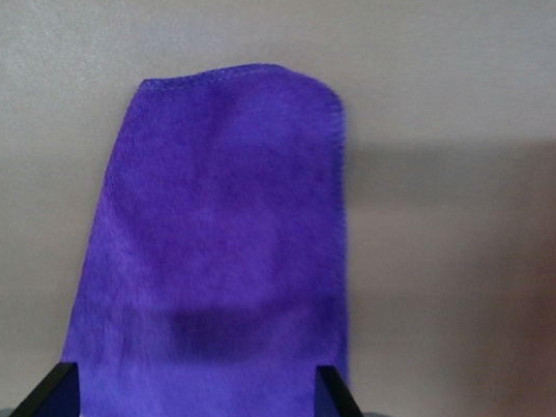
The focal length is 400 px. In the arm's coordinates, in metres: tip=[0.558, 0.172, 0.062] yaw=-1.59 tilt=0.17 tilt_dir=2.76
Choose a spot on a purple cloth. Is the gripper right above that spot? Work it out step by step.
Purple cloth: pixel (209, 310)
Going straight down, the gripper lands at: (212, 309)
Error right in the picture ≈ -0.002 m
Error up in the picture ≈ -0.001 m
Picture right, in the arm's axes = (cos(yaw), sin(yaw)) = (cos(-1.59), sin(-1.59)) = (-0.019, -1.000)
Picture up, in the arm's axes = (-sin(yaw), cos(yaw)) = (1.000, -0.019)
Move = error right * picture right + error up * picture up = -0.002 * (-0.019, -1.000) + (-0.001) * (1.000, -0.019) = (-0.001, 0.002) m
Goal = tip + move = (0.558, 0.172) + (-0.001, 0.002) = (0.557, 0.174) m
Distance to move = sqrt((-0.001)^2 + 0.002^2) = 0.002 m
Lined up (within 0.02 m)? 0.002 < 0.02, so yes
